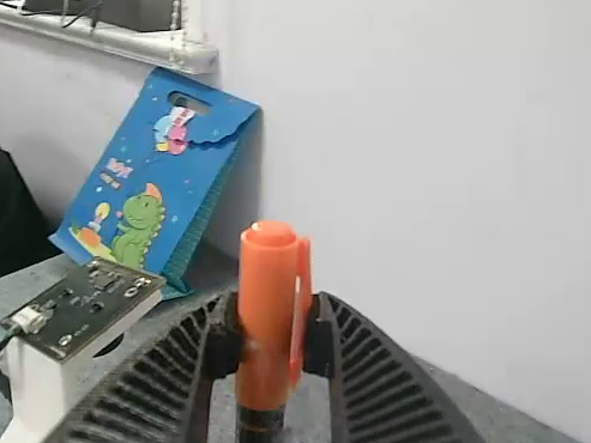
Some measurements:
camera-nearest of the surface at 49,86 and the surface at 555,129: surface at 555,129
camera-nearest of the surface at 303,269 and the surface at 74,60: surface at 303,269
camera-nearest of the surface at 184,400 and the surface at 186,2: surface at 184,400
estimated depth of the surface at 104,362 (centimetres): 53.2
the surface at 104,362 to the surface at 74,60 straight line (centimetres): 46.8
